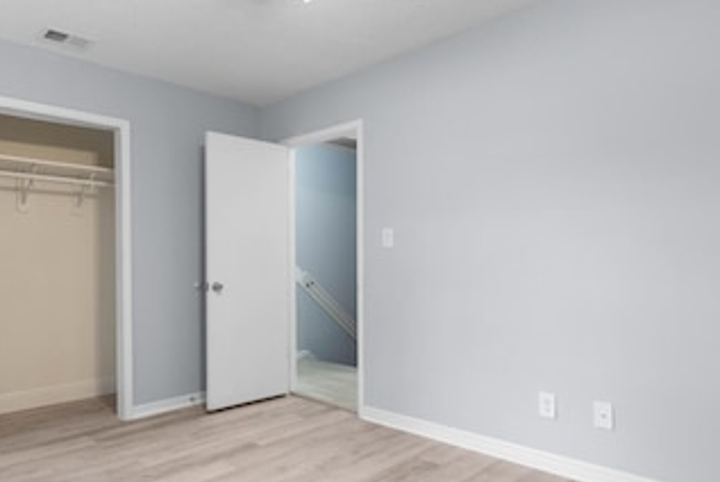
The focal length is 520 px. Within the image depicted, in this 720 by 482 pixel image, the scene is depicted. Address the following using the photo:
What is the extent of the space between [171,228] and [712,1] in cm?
326

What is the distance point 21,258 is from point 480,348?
3.33 meters

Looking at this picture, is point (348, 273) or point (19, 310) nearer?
point (19, 310)

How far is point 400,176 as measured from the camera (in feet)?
11.5

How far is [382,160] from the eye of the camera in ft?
11.8

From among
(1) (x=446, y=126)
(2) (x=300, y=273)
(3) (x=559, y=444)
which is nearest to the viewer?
(3) (x=559, y=444)

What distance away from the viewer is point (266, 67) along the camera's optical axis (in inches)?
142

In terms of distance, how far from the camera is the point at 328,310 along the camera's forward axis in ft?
19.0

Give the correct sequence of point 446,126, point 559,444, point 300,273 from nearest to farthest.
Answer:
point 559,444
point 446,126
point 300,273

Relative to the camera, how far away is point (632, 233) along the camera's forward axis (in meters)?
2.66

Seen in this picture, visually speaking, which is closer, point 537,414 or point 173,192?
point 537,414

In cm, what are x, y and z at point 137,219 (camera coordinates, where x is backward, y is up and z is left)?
(-353, 15, 162)

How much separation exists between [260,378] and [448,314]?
1.60 m

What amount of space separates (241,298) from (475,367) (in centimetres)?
177

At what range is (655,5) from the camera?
8.70ft

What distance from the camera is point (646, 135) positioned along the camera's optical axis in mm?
2645

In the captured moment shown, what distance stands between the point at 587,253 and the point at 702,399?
2.52 feet

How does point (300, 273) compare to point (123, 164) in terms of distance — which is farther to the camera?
point (300, 273)

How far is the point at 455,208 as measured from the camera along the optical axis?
3247 mm

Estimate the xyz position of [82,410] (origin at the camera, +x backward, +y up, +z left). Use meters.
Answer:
(-3.57, -1.26, 2.08)

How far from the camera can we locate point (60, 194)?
3867mm

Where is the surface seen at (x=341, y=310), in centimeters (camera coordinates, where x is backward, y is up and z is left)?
(-590, -79, 28)

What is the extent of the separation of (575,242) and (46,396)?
12.5 ft
